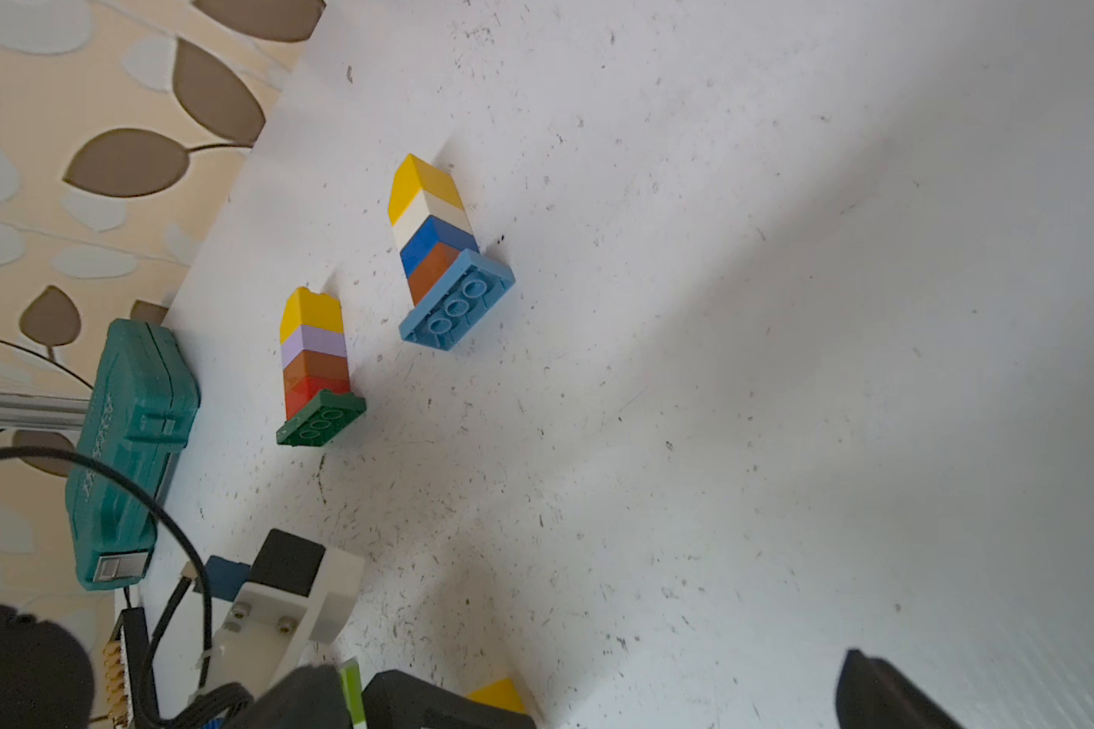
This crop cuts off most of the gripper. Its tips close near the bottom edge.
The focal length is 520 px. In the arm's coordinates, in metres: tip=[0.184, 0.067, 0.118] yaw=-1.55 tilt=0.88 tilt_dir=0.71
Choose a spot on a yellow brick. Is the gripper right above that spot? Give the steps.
Yellow brick: pixel (417, 178)
Spot straight below the gripper: (779, 604)
Gap right in the picture: about -0.186 m
Gap up in the picture: about 0.208 m
Picture right, in the arm's axes = (cos(yaw), sin(yaw)) = (cos(-1.55), sin(-1.55)) = (0.021, -1.000)
Picture up, in the arm's axes = (-sin(yaw), cos(yaw)) = (1.000, 0.021)
Move = gap right * picture right + gap up * picture up = -0.186 * (0.021, -1.000) + 0.208 * (1.000, 0.021) = (0.204, 0.190) m
New position = tip + move = (0.184, 0.067) + (0.204, 0.190) = (0.388, 0.257) m
Distance to move = sqrt(0.204^2 + 0.190^2) = 0.279 m
Lined up (within 0.02 m)? 0.279 >= 0.02, so no
